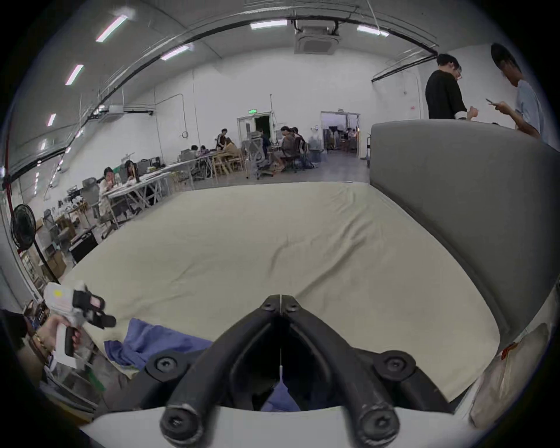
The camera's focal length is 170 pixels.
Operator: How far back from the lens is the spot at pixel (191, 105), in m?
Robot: 5.58
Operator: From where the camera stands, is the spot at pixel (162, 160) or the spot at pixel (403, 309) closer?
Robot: spot at pixel (403, 309)
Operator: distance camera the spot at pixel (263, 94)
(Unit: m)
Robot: 5.46
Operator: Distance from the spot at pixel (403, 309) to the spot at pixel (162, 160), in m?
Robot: 9.80
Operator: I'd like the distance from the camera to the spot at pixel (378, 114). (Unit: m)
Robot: 5.36
